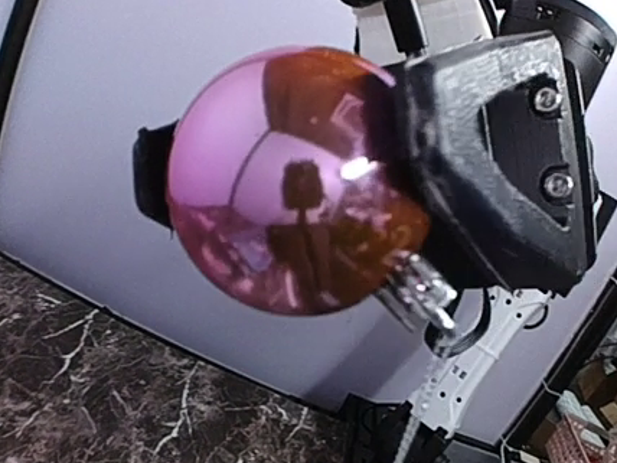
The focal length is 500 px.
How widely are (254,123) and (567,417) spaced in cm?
92.9

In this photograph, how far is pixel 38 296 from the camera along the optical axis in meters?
0.652

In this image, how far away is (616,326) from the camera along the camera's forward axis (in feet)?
2.139

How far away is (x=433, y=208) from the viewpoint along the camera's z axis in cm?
6.9

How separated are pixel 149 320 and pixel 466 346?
511mm

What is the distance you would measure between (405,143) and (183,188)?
1.34 inches

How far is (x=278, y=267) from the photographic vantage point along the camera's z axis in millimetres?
71

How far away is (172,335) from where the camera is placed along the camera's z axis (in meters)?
0.770

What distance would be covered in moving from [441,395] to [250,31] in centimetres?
51.7

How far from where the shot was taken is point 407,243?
0.233 ft

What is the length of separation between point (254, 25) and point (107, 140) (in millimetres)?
277

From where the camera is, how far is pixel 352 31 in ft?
2.023

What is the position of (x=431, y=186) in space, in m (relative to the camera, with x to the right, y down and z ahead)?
(0.017, -0.006, 0.065)

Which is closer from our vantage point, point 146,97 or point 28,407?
point 28,407

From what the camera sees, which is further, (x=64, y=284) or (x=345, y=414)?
(x=64, y=284)

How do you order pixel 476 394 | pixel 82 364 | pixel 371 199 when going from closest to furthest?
pixel 371 199 → pixel 82 364 → pixel 476 394

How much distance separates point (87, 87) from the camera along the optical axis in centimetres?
68.5

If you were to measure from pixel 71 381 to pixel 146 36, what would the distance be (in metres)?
0.475

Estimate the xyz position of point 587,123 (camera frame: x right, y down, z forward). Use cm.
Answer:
(37.9, -15.6, 59.6)

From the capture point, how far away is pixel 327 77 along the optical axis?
7.0 centimetres

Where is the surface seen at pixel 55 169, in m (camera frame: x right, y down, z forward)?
(-0.409, -0.105, 0.727)

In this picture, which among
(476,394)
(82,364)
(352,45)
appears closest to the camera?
(82,364)

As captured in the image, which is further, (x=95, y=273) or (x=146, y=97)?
(x=95, y=273)
